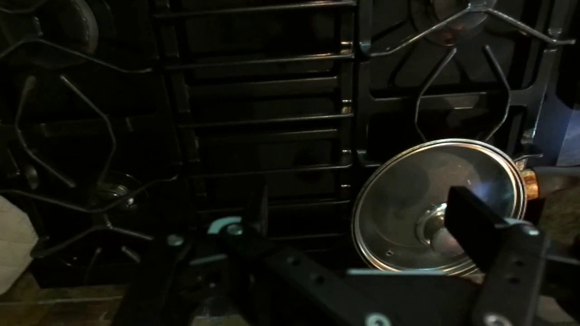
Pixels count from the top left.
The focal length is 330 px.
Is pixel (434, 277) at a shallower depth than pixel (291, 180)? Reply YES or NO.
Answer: YES
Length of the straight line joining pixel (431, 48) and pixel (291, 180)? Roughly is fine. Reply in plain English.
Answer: Estimated: 231 millimetres.
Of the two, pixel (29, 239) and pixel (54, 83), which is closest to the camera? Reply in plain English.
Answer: Pixel (54, 83) is closer to the camera.
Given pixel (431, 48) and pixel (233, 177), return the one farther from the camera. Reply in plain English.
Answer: Farther: pixel (233, 177)
